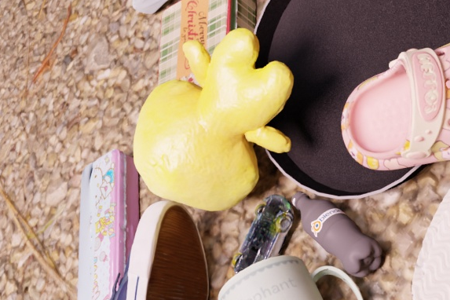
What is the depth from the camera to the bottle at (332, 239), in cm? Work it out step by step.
Edge pixels: (295, 193), (375, 270)
True size across the line of sight ~ 9.9 cm
Apparent size = sqrt((375 - 295)**2 + (270 - 193)**2) = 111 px
Focal length ~ 720 px
Depth = focal length * true size / apparent size = 720 * 9.9 / 111 = 64.2 cm
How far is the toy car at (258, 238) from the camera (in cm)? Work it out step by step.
Edge pixels: (276, 194), (238, 272)
True size across the line of sight ~ 8.2 cm
Apparent size = sqrt((276 - 238)**2 + (272 - 194)**2) = 87 px
Depth = focal length * true size / apparent size = 720 * 8.2 / 87 = 67.9 cm
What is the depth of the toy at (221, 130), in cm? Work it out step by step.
Edge pixels: (231, 30), (231, 207)
True size across the line of sight ~ 16.3 cm
Apparent size = 207 - 30 = 177 px
Depth = focal length * true size / apparent size = 720 * 16.3 / 177 = 66.3 cm
